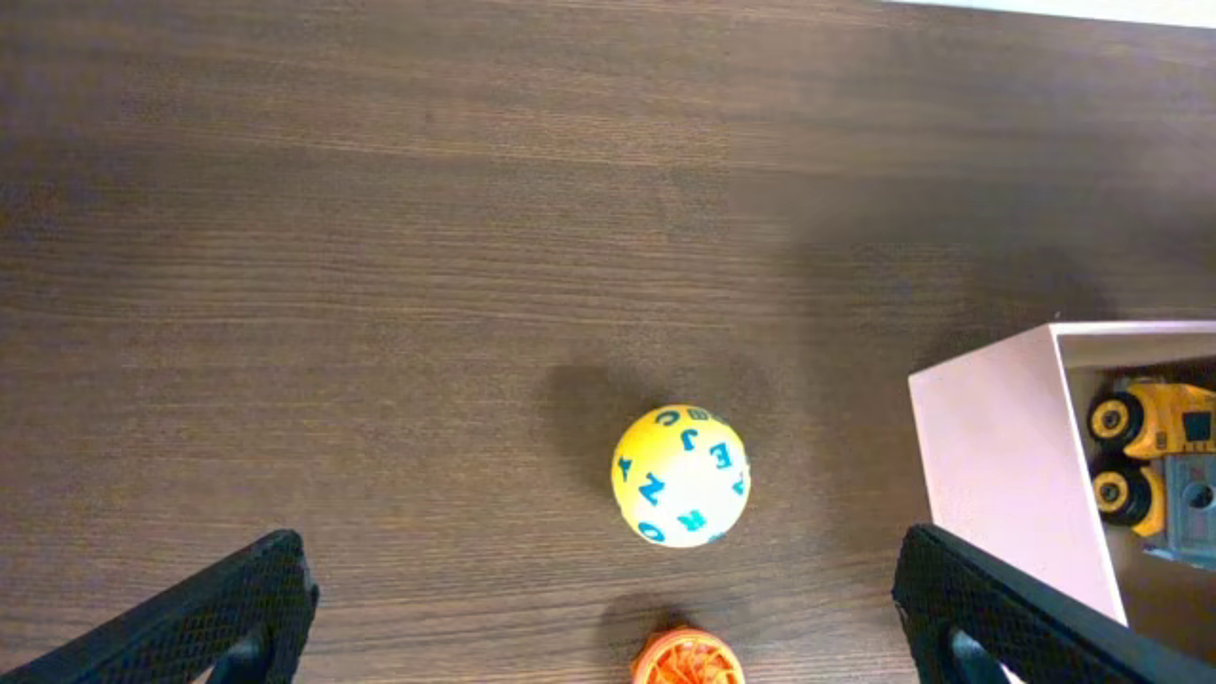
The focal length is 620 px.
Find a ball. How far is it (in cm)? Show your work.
Pixel: (681, 474)
Opposite edges: (681, 405), (681, 546)
Span in the image = 546 - 405 = 141 px
Real span ~ 6.3 cm
Distance = focal length * real span / span in the image = 620 * 6.3 / 141 = 27.7 cm
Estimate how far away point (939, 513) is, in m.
0.335
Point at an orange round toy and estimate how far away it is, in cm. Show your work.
Pixel: (686, 654)
Opposite edges: (641, 655), (734, 655)
Span in the image = 734 - 641 = 93 px
Real span ~ 4.4 cm
Distance = focal length * real span / span in the image = 620 * 4.4 / 93 = 29.3 cm
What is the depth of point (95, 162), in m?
0.342
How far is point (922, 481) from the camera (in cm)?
35.1
